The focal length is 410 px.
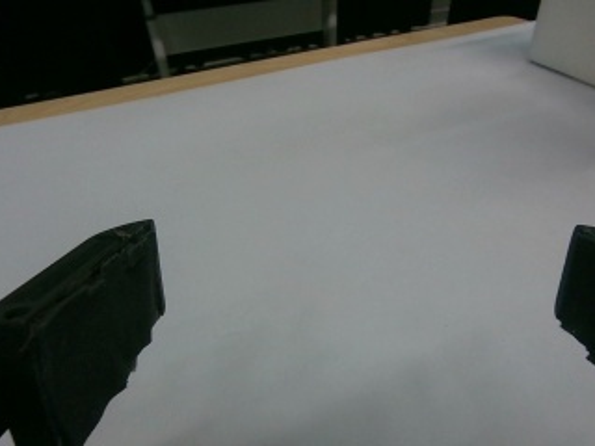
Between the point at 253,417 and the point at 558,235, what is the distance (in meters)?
0.197

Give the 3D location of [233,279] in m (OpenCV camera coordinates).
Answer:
(-0.033, 0.030, 0.214)

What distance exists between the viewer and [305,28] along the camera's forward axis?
1.801 m

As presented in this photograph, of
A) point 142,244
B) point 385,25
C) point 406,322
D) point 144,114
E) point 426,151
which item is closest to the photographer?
point 142,244

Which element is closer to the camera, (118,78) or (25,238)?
(25,238)

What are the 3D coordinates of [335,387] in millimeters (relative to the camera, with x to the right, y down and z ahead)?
(16, 68, 166)

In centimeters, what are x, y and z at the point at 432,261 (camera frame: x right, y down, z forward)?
(7.4, 2.1, 21.7)

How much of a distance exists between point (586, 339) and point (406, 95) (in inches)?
13.30

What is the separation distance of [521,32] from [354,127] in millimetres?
361

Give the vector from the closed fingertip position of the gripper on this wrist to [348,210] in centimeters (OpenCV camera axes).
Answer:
(1.6, -1.5, 14.0)

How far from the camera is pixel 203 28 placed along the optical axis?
1.613 meters

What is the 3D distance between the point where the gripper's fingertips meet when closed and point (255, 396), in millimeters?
89

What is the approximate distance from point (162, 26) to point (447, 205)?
1.601 metres

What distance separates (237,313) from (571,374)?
0.496ft

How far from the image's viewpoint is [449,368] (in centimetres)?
16.9

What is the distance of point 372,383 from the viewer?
166 millimetres

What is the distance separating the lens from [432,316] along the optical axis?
0.624ft

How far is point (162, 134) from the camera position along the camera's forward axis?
33.8 cm

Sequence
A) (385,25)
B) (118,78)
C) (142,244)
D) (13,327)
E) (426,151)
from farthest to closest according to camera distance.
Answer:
(385,25) > (118,78) > (426,151) > (142,244) > (13,327)

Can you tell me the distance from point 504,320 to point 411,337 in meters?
0.047

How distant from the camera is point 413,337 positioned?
18.2 centimetres

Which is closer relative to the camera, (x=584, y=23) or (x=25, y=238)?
(x=25, y=238)

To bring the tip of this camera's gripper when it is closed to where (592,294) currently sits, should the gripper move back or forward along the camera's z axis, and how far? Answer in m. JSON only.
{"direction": "back", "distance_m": 0.034}

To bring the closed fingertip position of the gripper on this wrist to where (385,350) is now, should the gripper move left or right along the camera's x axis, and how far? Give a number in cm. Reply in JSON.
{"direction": "right", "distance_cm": 2.3}

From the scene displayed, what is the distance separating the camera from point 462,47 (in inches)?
19.10

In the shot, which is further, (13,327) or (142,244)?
(142,244)

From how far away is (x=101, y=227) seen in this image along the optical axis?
0.250m
